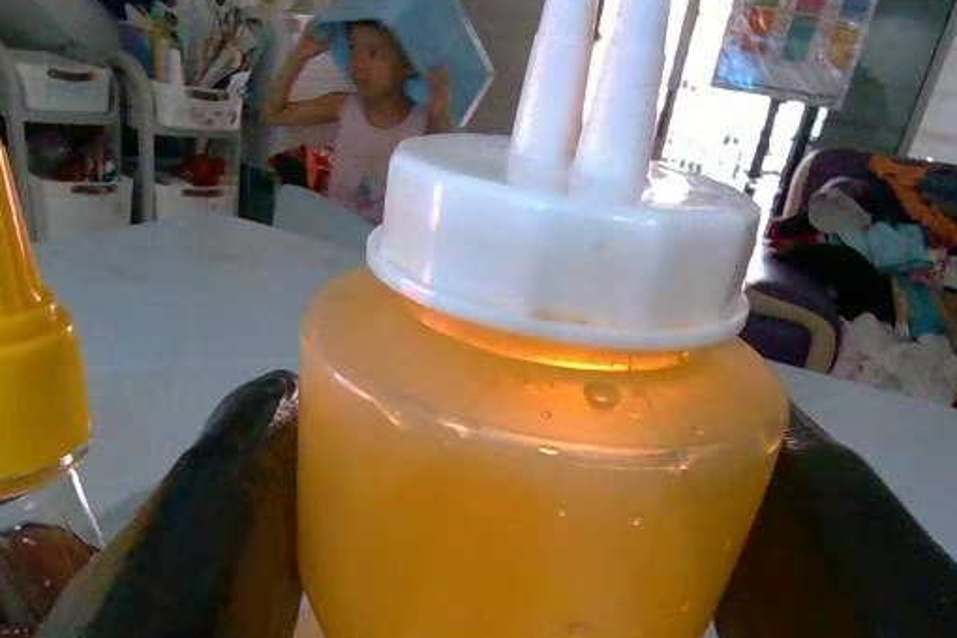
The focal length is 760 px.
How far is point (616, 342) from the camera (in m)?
0.061
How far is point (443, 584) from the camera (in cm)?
6.7
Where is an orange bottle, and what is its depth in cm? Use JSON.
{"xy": [533, 550], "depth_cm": 6.4}
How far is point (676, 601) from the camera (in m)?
0.070
